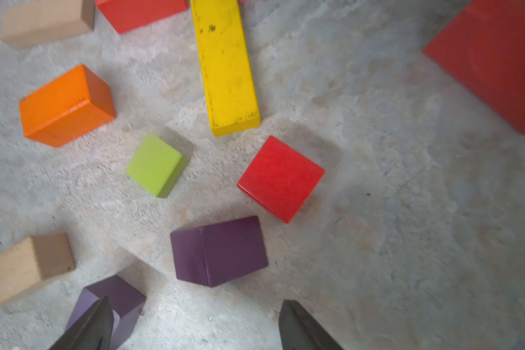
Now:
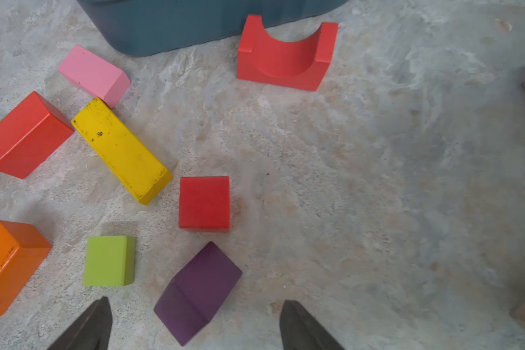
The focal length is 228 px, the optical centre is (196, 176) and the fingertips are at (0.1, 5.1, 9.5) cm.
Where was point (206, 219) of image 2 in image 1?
[268, 194]
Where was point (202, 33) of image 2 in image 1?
out of view
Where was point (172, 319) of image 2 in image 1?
[180, 254]
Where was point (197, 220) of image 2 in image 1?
[258, 188]
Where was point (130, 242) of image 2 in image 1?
[182, 162]
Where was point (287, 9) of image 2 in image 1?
out of view
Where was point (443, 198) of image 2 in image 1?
out of view
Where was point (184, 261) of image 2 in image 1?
[220, 215]
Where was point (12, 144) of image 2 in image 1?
out of view
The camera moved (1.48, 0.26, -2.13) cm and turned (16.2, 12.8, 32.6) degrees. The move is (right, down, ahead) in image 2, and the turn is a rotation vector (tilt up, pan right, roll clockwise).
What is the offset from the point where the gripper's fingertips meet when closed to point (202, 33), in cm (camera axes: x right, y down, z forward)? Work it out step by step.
Same point in image 1: out of view, so can't triangulate
Estimated depth ≈ 18.8 cm
Right of the camera ≈ 0.4 cm
Down from the camera ≈ -11.0 cm
From the fingertips = (right, down, depth) − fingertips = (0.4, -11.0, 18.8) − (0.1, 5.1, 9.5) = (0.3, -16.1, 9.3) cm
Would closing now pinch that exact spot? no
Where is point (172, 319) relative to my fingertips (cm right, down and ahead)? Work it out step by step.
Same point in image 1: (180, 254)
Lens distortion: small, but non-square pixels can throw off triangulation
Estimated depth ≈ 13.7 cm
Right of the camera ≈ -1.5 cm
Down from the camera ≈ 8.0 cm
From the fingertips = (right, down, depth) − fingertips = (-1.5, 8.0, 13.7) − (0.1, 5.1, 9.5) = (-1.6, 2.9, 4.2) cm
Would closing now pinch that exact spot? no
